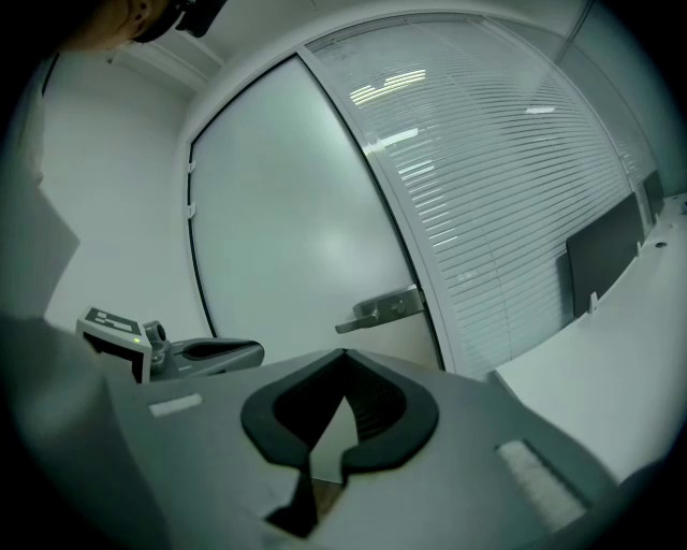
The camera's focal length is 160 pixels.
the spot at pixel (201, 329) vs the spot at pixel (352, 239) farther ... spot at pixel (201, 329)
measured depth of the spot at pixel (432, 173) (inches) ... 13
which farther the spot at pixel (477, 198) vs the spot at pixel (235, 216) ... spot at pixel (235, 216)
distance camera to the spot at pixel (394, 251) (inches) ... 15
the spot at pixel (273, 345) observed depth (inches) ... 20
the spot at pixel (477, 198) / the spot at pixel (201, 329) distance (inches) ... 45
